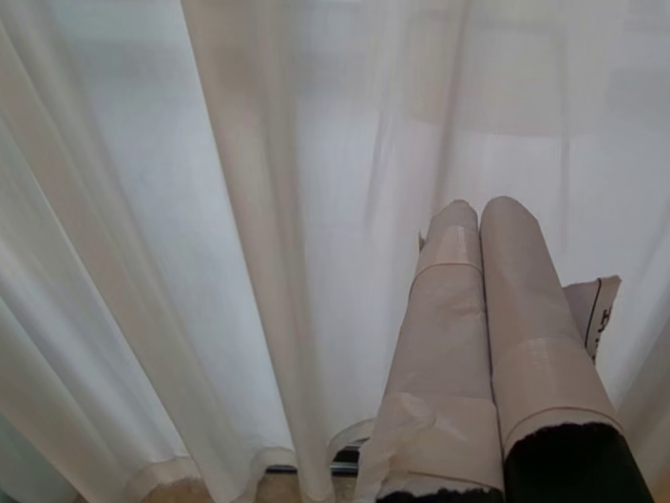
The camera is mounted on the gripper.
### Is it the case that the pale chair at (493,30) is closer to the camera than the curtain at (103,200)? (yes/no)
yes

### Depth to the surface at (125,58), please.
approx. 62.1 centimetres

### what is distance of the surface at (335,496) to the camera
approx. 109.4 centimetres

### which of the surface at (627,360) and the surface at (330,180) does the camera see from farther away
the surface at (627,360)

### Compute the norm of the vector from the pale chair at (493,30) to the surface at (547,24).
approx. 4.8 centimetres

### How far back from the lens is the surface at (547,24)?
approx. 51.8 centimetres

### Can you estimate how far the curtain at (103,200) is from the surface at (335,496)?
approx. 66.2 centimetres

